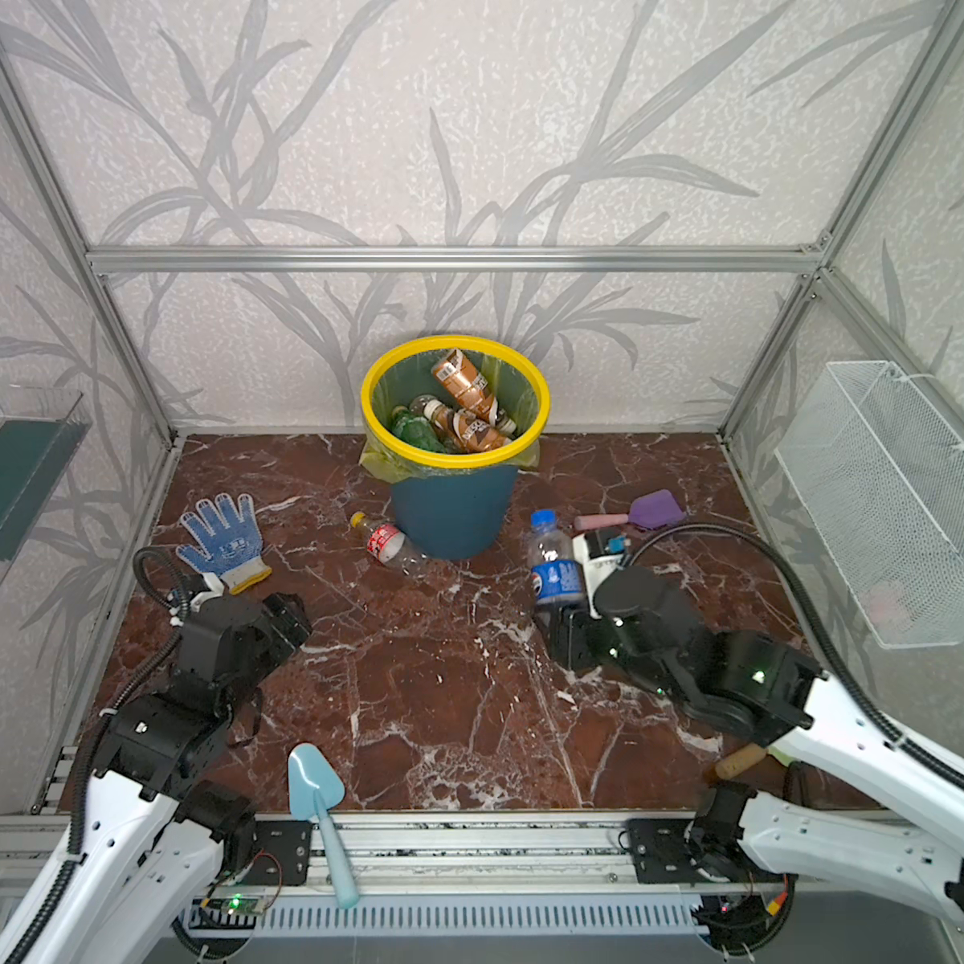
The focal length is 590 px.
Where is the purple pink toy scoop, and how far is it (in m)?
(655, 509), 1.106 m
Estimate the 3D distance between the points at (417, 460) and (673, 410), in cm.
72.7
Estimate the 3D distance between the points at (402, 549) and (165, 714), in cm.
57.2
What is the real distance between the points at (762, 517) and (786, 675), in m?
0.786
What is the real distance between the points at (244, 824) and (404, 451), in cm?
48.2
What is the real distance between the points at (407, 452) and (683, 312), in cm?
63.4
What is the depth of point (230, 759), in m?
0.829
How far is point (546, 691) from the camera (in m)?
0.892
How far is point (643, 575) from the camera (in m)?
0.529
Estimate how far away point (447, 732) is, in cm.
85.2
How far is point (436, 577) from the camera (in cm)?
101.8
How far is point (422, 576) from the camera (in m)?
1.017
